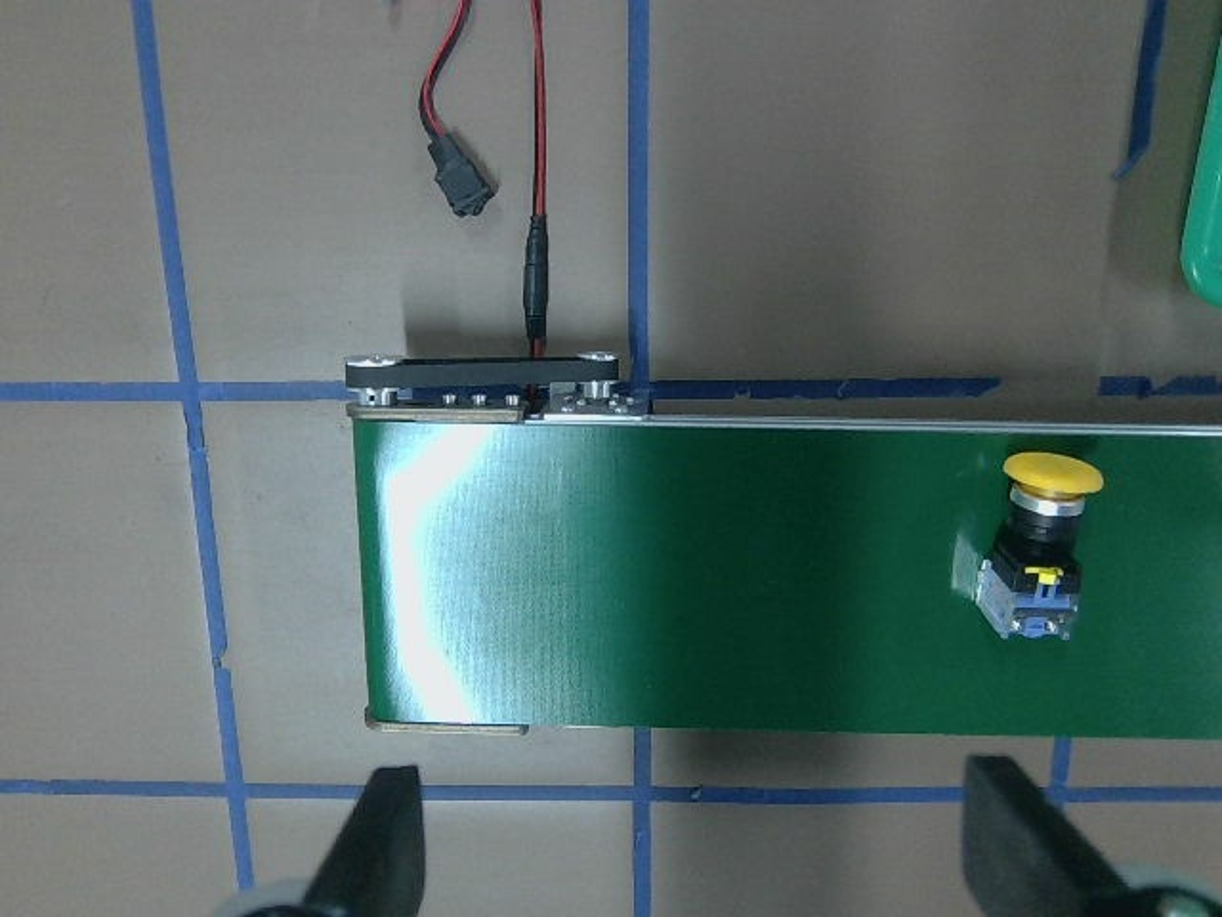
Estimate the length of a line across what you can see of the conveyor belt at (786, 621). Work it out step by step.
Physical size ≈ 14.5 cm
Endpoints: (784, 729), (790, 431)
Size in the image = √((790 - 784)² + (729 - 431)²) = 298 px
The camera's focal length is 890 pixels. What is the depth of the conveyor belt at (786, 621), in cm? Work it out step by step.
Depth = focal length × physical size / size in the image = 890 × 14.5 / 298 = 43.3 cm
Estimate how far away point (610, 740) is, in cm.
51.3
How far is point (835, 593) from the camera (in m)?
0.410
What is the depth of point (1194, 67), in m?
0.422
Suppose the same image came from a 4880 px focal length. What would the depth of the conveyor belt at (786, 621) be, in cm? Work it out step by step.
Depth = focal length × physical size / size in the image = 4880 × 14.5 / 298 = 237.4 cm
